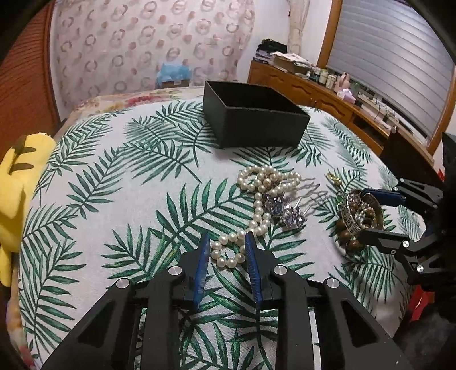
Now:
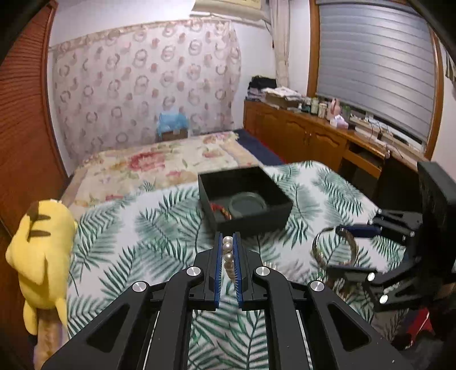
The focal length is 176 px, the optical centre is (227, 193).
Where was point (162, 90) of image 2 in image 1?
[168, 41]
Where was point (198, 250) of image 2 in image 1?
[196, 150]
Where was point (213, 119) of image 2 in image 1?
[217, 74]
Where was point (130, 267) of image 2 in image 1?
[108, 166]
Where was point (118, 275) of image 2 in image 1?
[92, 176]
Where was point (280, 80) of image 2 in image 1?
[291, 47]
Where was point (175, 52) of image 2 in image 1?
[187, 6]
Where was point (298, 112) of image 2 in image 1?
[306, 78]
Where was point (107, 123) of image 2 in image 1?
[106, 71]
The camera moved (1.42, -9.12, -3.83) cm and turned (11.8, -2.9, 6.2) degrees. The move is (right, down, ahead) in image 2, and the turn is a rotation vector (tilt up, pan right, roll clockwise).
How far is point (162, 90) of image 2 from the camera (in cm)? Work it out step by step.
Same point in image 1: (168, 41)
Lens distortion: too large to triangulate
Depth ≈ 164.7 cm
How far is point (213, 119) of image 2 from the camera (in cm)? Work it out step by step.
Same point in image 1: (217, 74)
Lens distortion: too large to triangulate
Depth ≈ 208.0 cm
